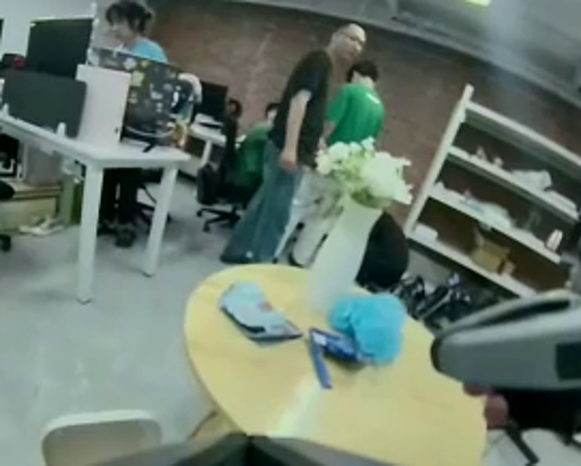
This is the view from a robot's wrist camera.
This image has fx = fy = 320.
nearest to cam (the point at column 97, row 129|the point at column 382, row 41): The point at column 97, row 129
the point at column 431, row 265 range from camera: 3.52 m
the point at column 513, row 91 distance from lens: 3.16 m
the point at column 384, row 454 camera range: 0.37 m
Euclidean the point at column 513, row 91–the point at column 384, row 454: 4.06 m
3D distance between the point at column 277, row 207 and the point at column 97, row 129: 1.24 m
